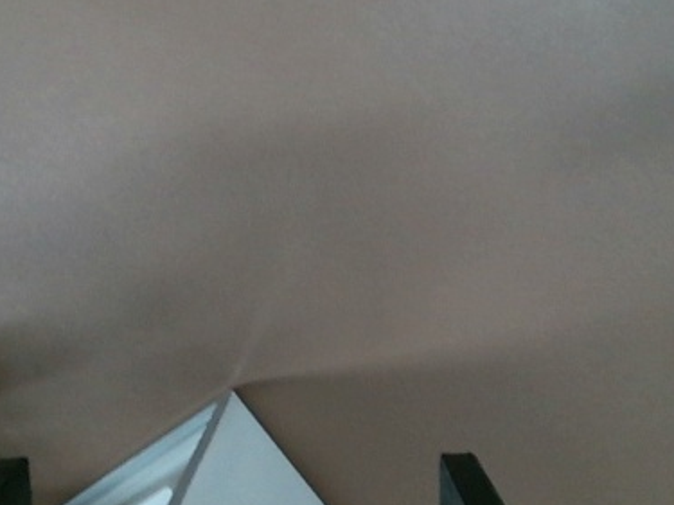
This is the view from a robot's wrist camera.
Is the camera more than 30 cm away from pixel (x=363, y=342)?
yes

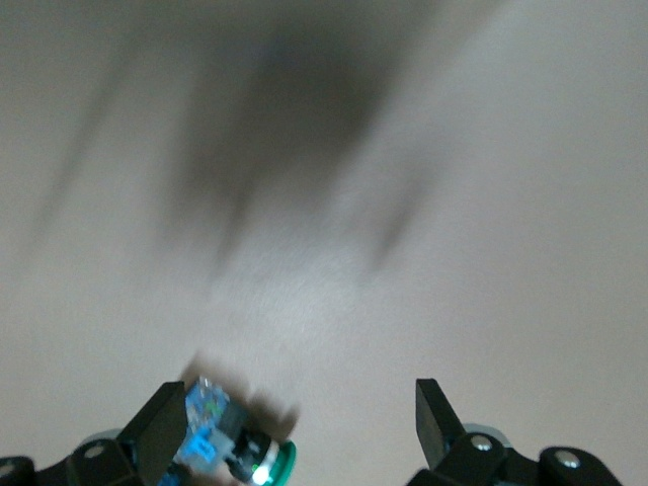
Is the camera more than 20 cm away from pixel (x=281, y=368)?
yes

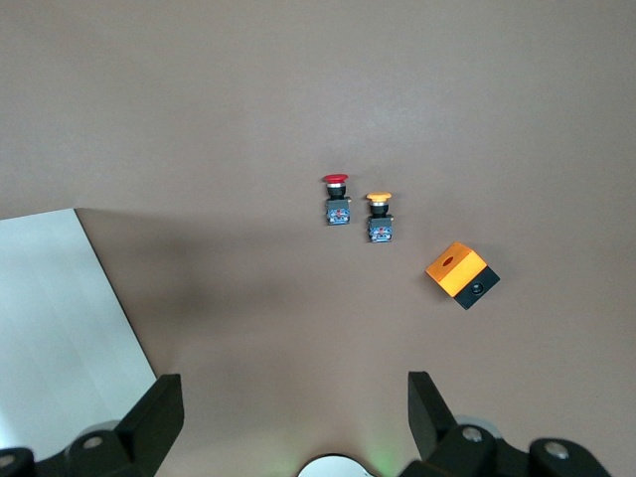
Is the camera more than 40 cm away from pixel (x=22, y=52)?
yes

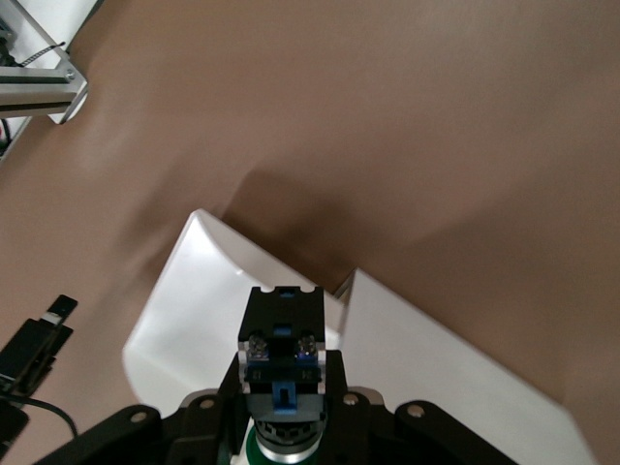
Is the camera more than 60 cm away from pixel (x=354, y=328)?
no

